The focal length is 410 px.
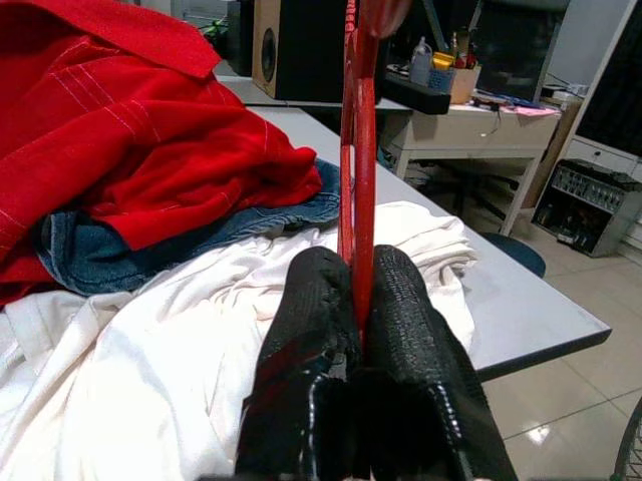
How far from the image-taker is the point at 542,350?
0.292 meters

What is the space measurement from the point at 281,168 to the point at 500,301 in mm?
211

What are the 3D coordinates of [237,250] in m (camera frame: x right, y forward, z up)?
(-0.057, 0.276, -0.009)

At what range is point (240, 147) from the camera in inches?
10.97

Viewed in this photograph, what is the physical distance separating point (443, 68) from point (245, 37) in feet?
1.695

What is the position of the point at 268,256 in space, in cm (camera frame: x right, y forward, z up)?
(-3.7, 28.3, -1.3)

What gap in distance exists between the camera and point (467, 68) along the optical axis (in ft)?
3.497

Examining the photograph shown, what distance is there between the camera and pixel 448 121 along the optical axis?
3.375ft

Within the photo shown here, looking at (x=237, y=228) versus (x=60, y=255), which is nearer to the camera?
(x=60, y=255)

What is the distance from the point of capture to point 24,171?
216mm

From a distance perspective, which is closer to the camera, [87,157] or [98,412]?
[98,412]

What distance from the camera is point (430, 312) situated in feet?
0.228

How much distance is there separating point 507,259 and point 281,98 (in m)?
0.627

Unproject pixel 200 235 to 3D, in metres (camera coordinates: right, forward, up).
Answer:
(-0.081, 0.270, 0.000)

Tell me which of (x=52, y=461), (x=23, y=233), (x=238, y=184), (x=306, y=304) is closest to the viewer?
(x=306, y=304)

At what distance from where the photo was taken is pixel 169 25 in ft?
1.010

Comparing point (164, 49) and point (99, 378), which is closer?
point (99, 378)

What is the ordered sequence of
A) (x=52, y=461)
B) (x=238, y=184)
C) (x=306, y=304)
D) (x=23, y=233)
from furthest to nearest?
(x=238, y=184), (x=23, y=233), (x=52, y=461), (x=306, y=304)

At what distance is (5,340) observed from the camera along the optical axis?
0.685 ft

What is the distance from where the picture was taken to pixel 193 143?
0.874 ft

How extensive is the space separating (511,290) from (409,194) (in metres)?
0.196

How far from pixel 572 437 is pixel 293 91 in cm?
108.4

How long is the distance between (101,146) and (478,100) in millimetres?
1072
